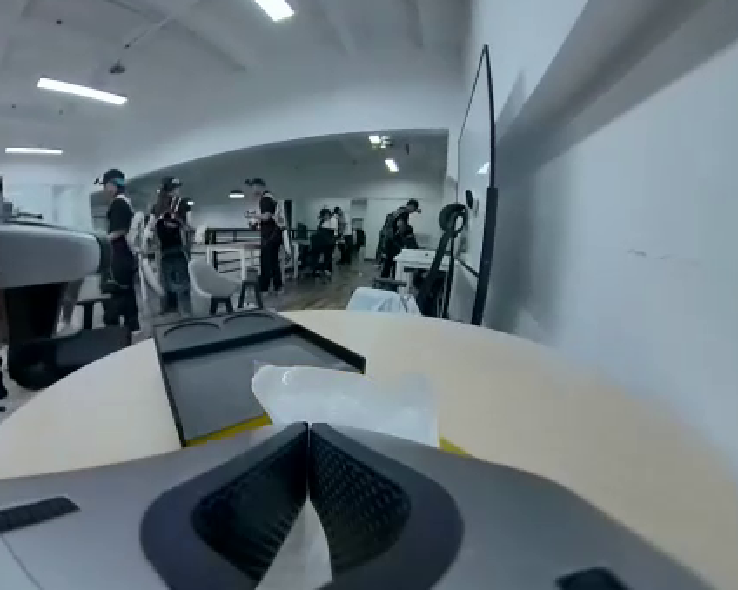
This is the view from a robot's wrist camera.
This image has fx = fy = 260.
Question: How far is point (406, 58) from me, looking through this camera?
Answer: About 234 centimetres.

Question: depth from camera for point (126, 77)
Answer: About 204 centimetres.

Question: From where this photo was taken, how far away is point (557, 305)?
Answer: About 89 centimetres.

